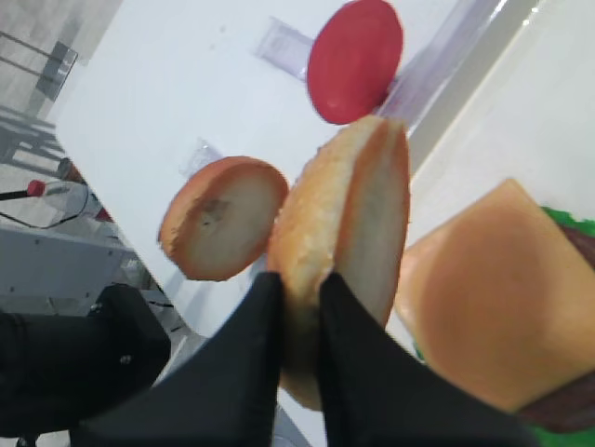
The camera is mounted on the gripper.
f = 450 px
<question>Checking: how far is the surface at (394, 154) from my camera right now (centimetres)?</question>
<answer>15.0</answer>
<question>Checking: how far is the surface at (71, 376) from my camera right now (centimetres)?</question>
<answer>36.9</answer>
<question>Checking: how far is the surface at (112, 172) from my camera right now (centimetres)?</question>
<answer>50.7</answer>
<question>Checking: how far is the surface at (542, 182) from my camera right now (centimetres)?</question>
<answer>26.1</answer>
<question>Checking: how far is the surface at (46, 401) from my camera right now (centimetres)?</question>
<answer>35.8</answer>
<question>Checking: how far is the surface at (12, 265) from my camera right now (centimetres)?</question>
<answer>80.1</answer>
